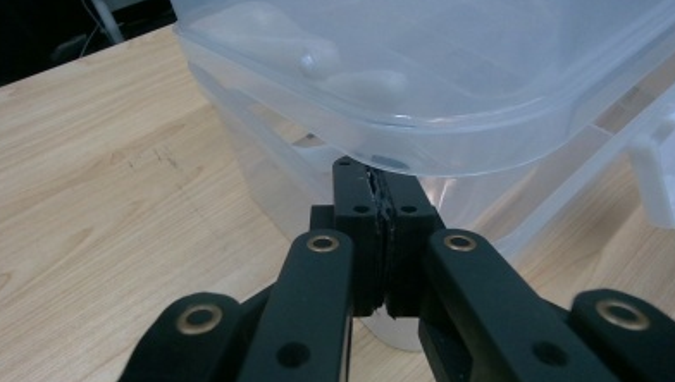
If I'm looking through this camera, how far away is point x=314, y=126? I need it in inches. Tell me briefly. Somewhere near 5.3 in.
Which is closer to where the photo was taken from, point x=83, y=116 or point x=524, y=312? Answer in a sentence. Point x=524, y=312 is closer.
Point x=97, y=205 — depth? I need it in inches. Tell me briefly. Close to 10.6 in.
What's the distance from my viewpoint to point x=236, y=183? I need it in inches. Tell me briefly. Maybe 10.8 in.
